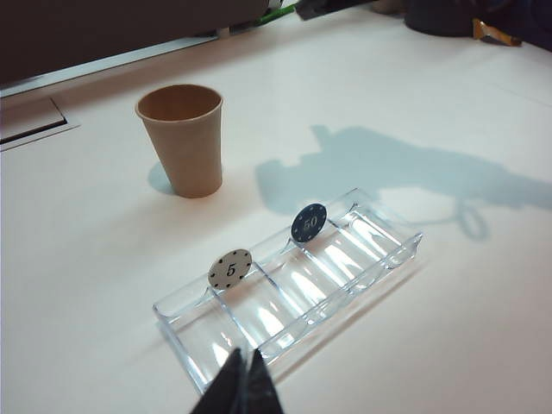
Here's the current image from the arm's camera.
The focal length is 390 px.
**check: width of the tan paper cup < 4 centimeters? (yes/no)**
no

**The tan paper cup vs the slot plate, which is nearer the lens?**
the tan paper cup

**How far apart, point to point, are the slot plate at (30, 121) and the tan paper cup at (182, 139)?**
30.3 centimeters

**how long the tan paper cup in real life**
10.8 centimeters

